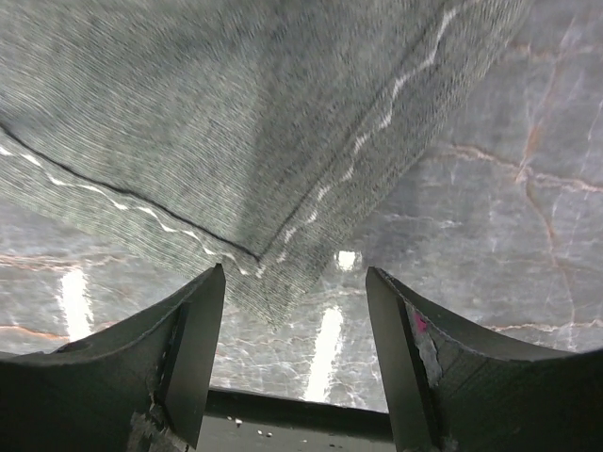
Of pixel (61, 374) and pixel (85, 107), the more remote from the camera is pixel (85, 107).
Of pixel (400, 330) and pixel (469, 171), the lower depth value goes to pixel (400, 330).
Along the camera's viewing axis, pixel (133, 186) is fifteen centimetres out.
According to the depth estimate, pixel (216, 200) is fifteen centimetres from the camera.
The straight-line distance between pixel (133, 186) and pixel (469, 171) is thirteen centimetres.
